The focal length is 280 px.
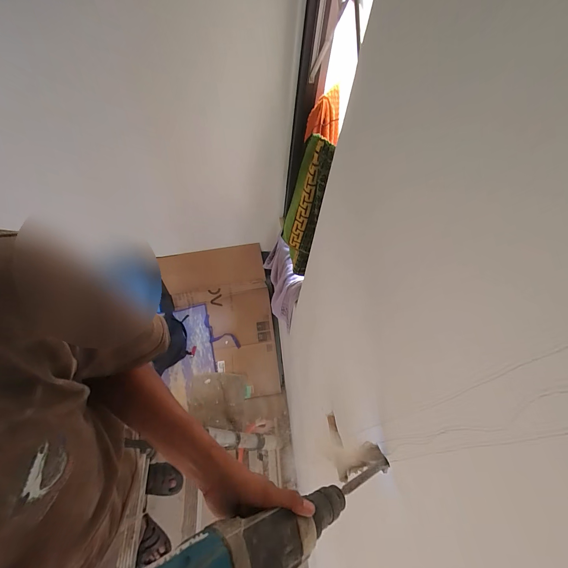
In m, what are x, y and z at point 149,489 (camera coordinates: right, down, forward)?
(-0.556, 0.849, 1.162)

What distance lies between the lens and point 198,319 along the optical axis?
2.21m

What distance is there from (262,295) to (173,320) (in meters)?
0.70

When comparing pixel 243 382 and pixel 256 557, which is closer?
pixel 256 557

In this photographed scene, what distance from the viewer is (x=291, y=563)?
31.8 cm

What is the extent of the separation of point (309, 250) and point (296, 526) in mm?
984

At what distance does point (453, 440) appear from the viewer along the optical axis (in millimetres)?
358

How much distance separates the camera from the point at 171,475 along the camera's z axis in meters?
1.22

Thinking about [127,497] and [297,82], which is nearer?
[127,497]

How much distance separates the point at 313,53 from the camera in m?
1.19

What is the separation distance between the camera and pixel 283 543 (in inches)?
12.68

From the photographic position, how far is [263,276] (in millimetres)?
2221

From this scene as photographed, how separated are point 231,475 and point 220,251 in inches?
75.36

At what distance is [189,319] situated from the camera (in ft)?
7.20

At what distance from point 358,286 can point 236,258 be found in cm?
127.2

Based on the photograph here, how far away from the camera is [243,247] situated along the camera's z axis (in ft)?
6.93

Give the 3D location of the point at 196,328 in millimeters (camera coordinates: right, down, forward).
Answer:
(-682, 344, 2188)

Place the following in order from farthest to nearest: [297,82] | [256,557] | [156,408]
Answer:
1. [297,82]
2. [156,408]
3. [256,557]

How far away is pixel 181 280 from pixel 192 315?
0.30m

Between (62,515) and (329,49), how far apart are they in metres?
1.48

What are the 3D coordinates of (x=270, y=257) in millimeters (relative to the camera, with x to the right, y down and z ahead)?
(-90, -176, 1865)

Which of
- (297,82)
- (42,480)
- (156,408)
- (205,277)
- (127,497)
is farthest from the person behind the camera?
(205,277)

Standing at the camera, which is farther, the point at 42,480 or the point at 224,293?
the point at 224,293
